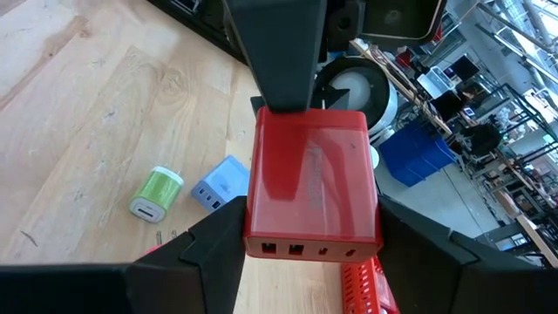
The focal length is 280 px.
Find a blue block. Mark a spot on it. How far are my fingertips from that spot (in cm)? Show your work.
Where the fingertips would meet: at (308, 205), depth: about 10.9 cm
Blue block: at (223, 184), depth: about 26.6 cm
Ahead = object depth - fingertip depth = 26.6 - 10.9 = 15.7 cm
Right of the fingertips: about -6.5 cm
Down from the fingertips: about 0.7 cm
Straight-line distance = sqrt(ahead^2 + right^2 + down^2) = sqrt(15.7^2 + (-6.5)^2 + 0.7^2) = 17.0 cm
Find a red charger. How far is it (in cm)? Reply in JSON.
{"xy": [312, 219], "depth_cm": 8.8}
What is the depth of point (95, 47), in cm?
29.2
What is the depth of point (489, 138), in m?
4.686
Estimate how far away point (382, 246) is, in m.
0.089
